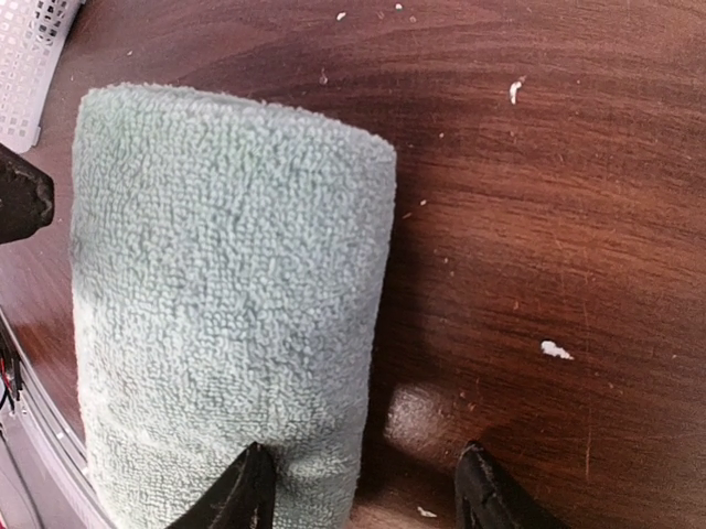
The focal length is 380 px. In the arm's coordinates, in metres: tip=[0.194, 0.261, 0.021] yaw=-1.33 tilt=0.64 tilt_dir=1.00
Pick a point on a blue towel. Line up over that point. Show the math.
Blue towel: pixel (232, 226)
Going straight down, the gripper lands at: (364, 462)
Offset right in the picture ≈ -0.013 m
Offset up in the picture ≈ 0.061 m
Picture right, in the arm's axes = (cos(yaw), sin(yaw)) = (cos(-1.33), sin(-1.33)) = (0.238, -0.971)
Picture up, in the arm's axes = (-sin(yaw), cos(yaw)) = (0.971, 0.238)
Move = offset right * picture right + offset up * picture up = -0.013 * (0.238, -0.971) + 0.061 * (0.971, 0.238) = (0.056, 0.027) m
Goal = tip + move = (0.194, 0.261) + (0.056, 0.027) = (0.250, 0.288) m
Distance to move = sqrt(0.056^2 + 0.027^2) = 0.062 m
Already lined up (within 0.02 m)? 0.062 >= 0.02, so no
